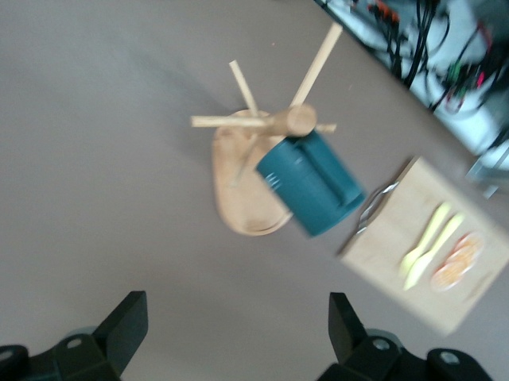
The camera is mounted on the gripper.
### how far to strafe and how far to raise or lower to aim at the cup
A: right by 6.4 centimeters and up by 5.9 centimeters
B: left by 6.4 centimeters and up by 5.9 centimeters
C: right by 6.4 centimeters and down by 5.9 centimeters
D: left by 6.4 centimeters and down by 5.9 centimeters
A

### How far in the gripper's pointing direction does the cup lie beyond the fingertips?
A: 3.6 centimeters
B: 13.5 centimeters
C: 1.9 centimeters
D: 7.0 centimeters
B

